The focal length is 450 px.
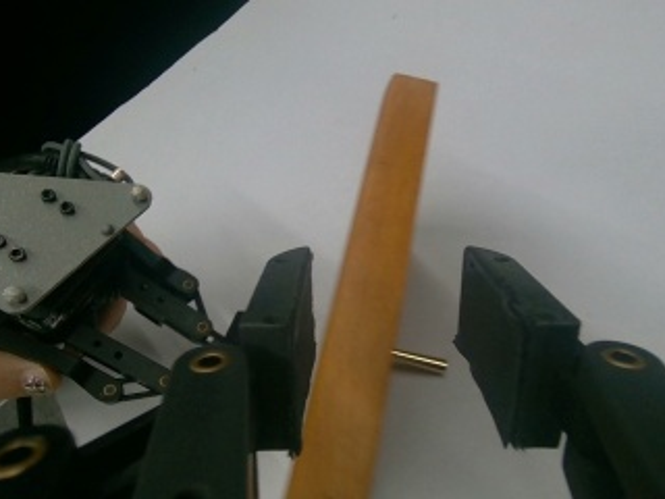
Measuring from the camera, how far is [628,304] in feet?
0.699

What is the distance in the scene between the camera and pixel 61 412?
0.296 metres

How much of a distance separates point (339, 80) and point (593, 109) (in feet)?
0.643

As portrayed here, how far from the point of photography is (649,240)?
22.6 centimetres

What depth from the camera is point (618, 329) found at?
209mm

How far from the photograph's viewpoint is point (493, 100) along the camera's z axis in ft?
1.016

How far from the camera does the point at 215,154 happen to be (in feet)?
1.260

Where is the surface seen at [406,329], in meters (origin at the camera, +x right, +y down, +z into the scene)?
(0.040, 0.044, 0.245)

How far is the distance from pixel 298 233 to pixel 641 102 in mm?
230

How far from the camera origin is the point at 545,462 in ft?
0.630

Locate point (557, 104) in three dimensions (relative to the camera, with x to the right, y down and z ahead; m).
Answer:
(0.148, -0.095, 0.290)

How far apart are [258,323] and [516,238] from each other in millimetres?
214

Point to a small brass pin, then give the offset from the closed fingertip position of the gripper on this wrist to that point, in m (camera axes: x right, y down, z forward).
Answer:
(420, 360), offset (0.033, 0.049, 0.120)

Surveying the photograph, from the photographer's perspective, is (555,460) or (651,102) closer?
(555,460)

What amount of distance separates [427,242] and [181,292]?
0.463 feet

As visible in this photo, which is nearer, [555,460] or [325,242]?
[555,460]

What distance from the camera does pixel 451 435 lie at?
210mm

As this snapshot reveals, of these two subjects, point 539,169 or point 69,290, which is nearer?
point 69,290
